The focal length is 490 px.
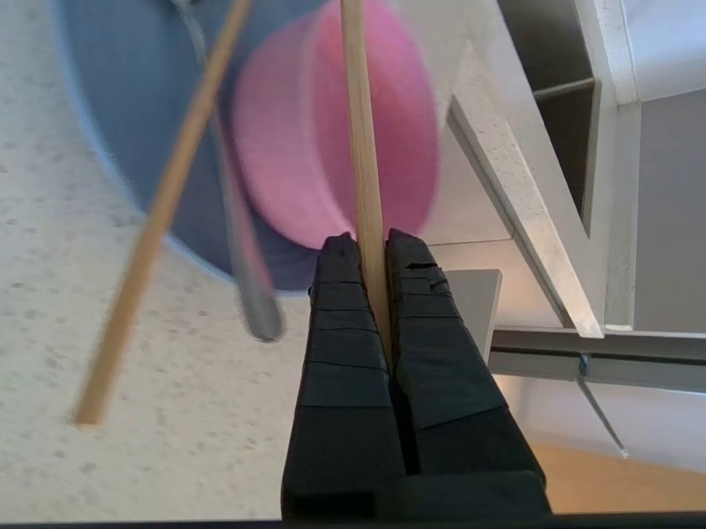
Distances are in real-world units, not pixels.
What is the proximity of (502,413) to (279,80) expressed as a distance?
0.144 m

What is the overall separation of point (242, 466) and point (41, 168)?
14.8 cm

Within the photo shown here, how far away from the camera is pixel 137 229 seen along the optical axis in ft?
0.594

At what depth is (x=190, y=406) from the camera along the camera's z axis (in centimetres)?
19.7

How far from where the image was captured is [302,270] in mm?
209

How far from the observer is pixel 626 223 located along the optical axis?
93.0 cm

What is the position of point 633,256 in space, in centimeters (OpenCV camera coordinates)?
(50.5, -1.4, 89.7)

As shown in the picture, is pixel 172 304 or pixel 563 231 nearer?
pixel 172 304

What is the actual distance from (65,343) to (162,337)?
0.036 m

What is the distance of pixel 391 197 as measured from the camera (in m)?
0.246

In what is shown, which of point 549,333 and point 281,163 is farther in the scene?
point 549,333

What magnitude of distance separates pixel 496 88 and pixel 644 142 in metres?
0.687

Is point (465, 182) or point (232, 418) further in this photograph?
point (465, 182)

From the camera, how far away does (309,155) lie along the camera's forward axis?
17.3 centimetres

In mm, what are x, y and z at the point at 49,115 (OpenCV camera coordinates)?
(-102, -50, 158)

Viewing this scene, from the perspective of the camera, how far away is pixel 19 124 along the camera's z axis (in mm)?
150

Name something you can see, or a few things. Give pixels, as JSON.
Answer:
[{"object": "chopstick", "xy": [359, 136]}]

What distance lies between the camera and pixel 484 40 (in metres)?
0.460
